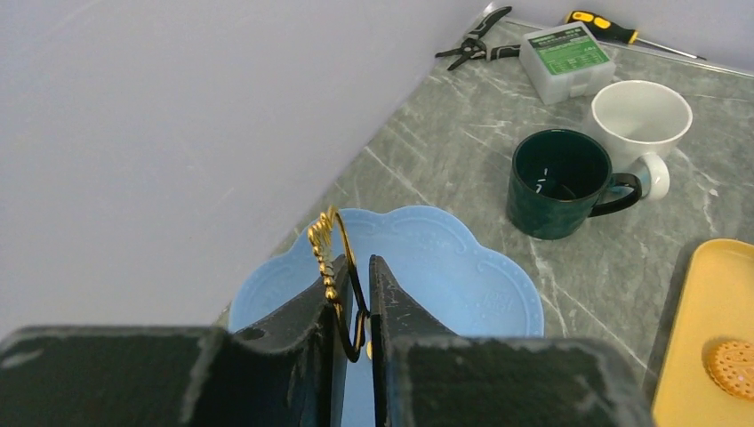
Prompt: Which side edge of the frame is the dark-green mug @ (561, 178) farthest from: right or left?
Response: left

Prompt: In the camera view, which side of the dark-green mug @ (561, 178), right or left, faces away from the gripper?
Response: right

